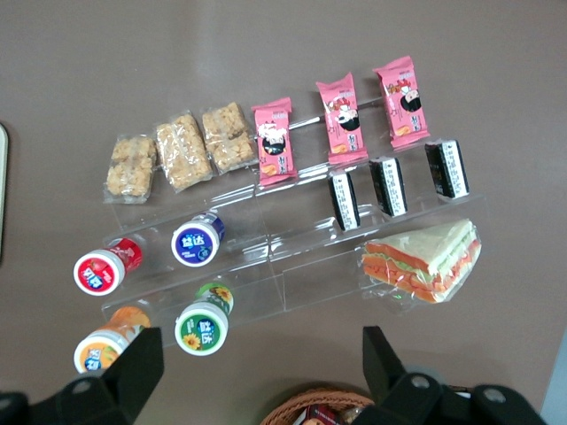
Query: Can you tell me which is farther away, the surface at (415, 158) or the green gum at (204, 326)?
Result: The surface at (415, 158), it's more distant.
Query: What is the direct line distance between the surface at (260, 83) and the green gum at (204, 326)?
Result: I'd say 14.9in.
Query: Quick check: how far is the surface at (49, 221) from the surface at (214, 359)?
Result: 14.8in
